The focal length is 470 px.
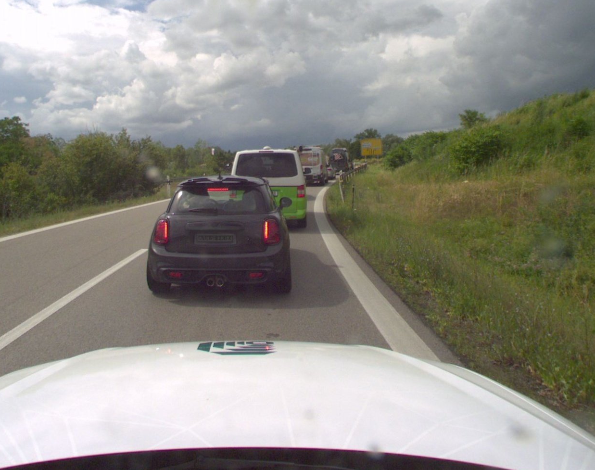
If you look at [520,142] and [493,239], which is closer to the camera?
[493,239]

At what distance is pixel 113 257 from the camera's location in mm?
7709

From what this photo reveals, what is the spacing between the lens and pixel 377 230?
35.1 ft

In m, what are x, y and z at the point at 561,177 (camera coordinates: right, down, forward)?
(6.30, -1.48, 12.41)

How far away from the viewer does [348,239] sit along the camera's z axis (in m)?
9.85

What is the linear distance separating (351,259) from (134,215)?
9197 mm

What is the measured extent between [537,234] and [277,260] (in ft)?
17.6

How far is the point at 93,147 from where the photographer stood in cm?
2722

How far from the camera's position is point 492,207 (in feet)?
40.8

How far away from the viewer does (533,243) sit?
28.6 feet

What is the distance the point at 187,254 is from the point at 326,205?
40.5ft

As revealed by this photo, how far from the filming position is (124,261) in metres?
7.38

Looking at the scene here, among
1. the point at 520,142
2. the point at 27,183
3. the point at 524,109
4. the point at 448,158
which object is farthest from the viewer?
the point at 524,109

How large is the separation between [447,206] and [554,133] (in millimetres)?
11670

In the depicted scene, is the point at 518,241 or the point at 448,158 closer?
the point at 518,241

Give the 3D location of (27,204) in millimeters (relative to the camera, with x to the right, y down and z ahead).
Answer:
(-13462, -1404, 21540)

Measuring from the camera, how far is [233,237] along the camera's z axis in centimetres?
538

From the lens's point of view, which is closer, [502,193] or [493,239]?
[493,239]

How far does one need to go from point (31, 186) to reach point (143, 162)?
10032 mm

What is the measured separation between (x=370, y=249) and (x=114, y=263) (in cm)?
444

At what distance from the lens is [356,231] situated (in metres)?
10.6

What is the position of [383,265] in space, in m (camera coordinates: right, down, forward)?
(1.24, 0.42, 7.58)

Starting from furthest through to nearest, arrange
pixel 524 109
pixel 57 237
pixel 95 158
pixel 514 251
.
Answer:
pixel 524 109 > pixel 95 158 > pixel 57 237 > pixel 514 251
